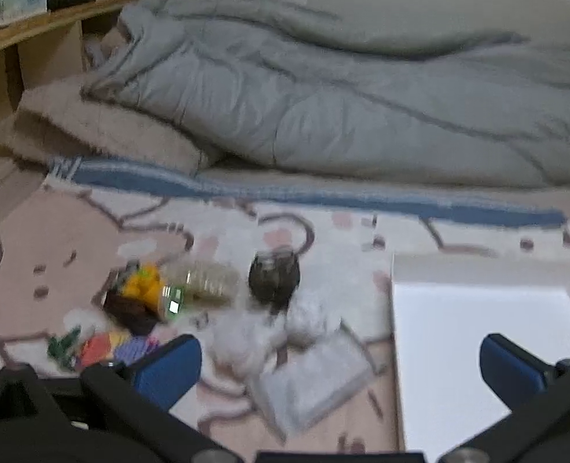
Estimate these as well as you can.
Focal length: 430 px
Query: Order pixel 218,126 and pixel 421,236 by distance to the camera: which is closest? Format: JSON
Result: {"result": "pixel 421,236"}
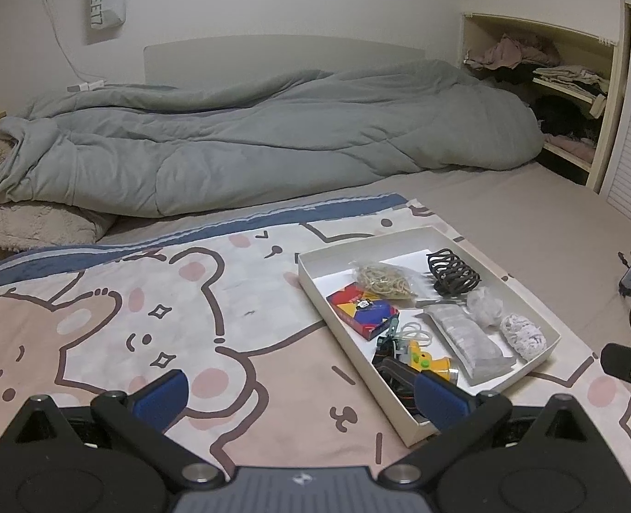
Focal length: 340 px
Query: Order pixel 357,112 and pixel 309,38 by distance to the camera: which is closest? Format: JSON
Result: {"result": "pixel 357,112"}
